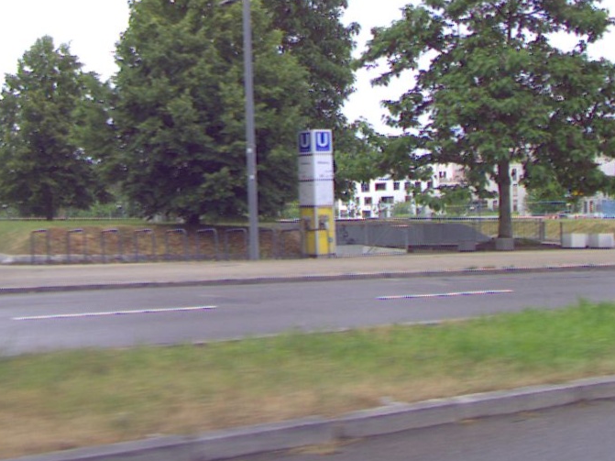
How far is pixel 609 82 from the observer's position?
33.7 metres

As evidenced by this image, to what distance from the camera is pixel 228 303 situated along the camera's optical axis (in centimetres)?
1247

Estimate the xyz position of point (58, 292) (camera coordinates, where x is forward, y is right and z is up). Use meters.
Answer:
(13.46, -3.81, -0.93)

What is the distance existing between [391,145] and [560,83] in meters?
5.91

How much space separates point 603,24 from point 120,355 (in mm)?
29410

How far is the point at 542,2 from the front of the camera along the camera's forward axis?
109 feet

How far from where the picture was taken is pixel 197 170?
3022 centimetres

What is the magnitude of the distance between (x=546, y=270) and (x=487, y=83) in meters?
12.2

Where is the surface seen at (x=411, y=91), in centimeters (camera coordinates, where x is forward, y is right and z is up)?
(3384, 359, 488)

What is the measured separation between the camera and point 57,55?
41870 mm

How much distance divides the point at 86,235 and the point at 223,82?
19.6 feet

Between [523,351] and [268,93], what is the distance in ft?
65.5

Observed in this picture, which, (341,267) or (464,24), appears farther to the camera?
(464,24)

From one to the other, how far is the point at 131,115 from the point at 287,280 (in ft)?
39.4

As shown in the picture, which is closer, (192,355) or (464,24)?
(192,355)

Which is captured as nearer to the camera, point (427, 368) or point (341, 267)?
point (427, 368)

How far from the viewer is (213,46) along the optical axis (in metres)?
28.0

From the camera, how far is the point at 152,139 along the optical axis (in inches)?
1026

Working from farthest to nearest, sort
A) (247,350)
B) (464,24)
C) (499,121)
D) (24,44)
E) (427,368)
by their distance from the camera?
(24,44)
(464,24)
(499,121)
(247,350)
(427,368)

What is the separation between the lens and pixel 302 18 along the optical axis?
42.0 metres

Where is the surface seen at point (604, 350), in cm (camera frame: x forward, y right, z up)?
(834, 245, -97)

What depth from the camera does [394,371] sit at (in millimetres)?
6980

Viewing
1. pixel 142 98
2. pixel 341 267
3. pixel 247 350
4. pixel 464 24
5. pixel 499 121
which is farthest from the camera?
pixel 464 24
